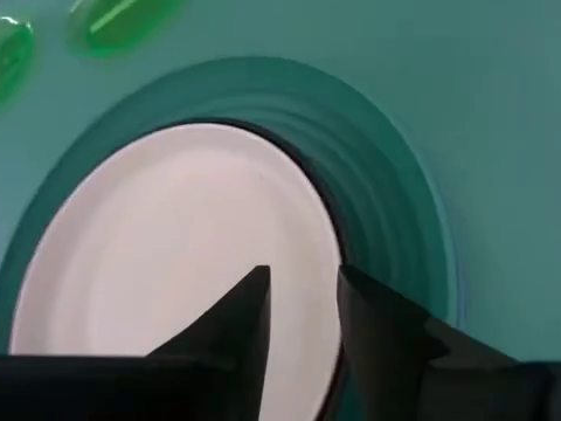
Compared with the spot at [134, 159], is the spot at [383, 165] farther from the camera? Yes or no? Answer: no
So how far away from us is the spot at [132, 137] in this picture? Round it. Answer: around 0.22 metres
Find out if the spot at [82, 27] is farther than 0.9 metres from the camera
Yes or no? Answer: no
Which sits in front relative to the camera, the spot at [48, 237] or the spot at [307, 359]? Answer: the spot at [307, 359]
Camera distance of the spot at [293, 370]? Round it. Answer: around 0.15 metres
